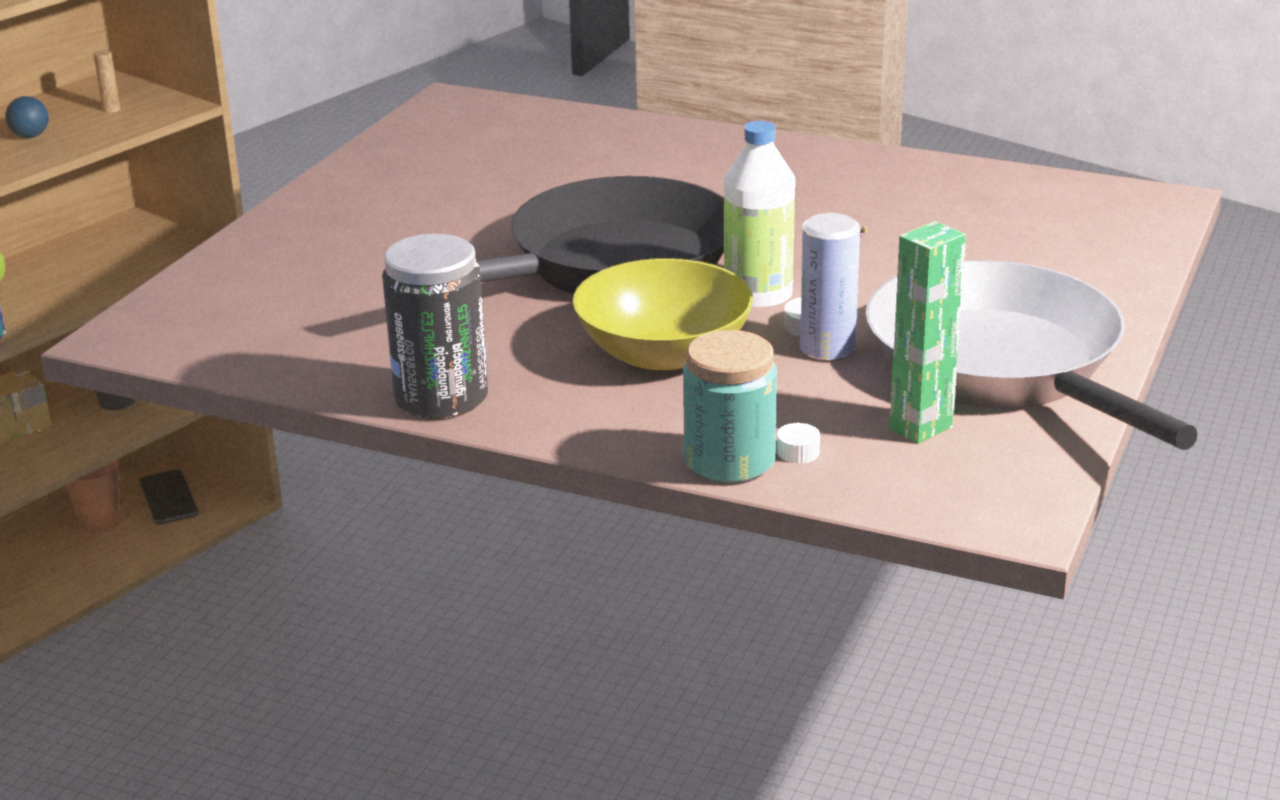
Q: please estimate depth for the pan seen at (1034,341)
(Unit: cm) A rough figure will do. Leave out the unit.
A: 185
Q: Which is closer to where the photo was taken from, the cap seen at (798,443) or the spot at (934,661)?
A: cap seen at (798,443)
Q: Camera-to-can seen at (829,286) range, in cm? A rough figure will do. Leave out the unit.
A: 179
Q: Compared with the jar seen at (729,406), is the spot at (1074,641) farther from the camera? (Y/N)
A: Y
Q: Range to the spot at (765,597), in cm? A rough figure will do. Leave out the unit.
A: 281
